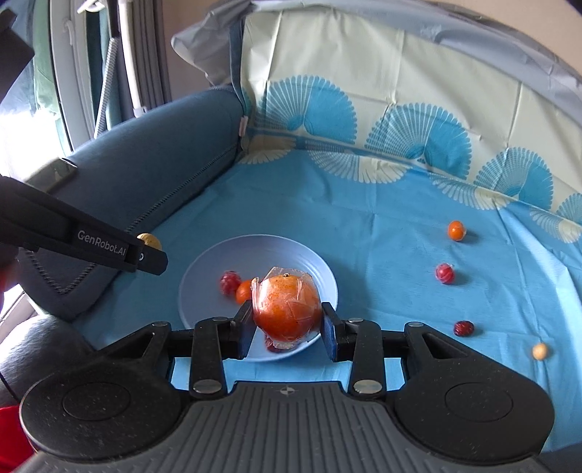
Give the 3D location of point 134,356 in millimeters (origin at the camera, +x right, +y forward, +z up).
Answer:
(-50, 72, -37)

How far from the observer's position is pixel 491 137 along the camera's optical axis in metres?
0.49

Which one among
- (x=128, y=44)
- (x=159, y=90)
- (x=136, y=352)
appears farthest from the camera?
(x=159, y=90)

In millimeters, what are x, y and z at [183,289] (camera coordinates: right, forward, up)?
(-133, 324, -58)

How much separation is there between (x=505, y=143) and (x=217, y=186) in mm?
702

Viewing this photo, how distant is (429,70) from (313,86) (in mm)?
285

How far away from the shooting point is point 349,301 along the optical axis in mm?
350

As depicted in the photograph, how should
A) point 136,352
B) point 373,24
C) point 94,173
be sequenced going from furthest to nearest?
point 373,24, point 94,173, point 136,352

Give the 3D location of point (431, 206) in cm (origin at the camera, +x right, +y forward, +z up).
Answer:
(29.7, 51.3, 7.7)

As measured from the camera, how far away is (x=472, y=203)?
52.6 centimetres

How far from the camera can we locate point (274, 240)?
0.40 metres

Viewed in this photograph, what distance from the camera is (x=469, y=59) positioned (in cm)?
41.8

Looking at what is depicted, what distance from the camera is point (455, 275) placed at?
37.8 centimetres

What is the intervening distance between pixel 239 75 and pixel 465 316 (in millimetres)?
739

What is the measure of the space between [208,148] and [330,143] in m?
0.29

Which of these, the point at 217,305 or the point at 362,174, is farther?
the point at 362,174

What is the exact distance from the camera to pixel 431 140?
555 millimetres

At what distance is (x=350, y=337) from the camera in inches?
3.66

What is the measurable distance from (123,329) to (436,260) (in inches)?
18.81

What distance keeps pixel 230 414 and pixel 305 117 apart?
2.210ft

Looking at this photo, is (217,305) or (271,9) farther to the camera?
(271,9)

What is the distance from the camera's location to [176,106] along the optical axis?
519 mm
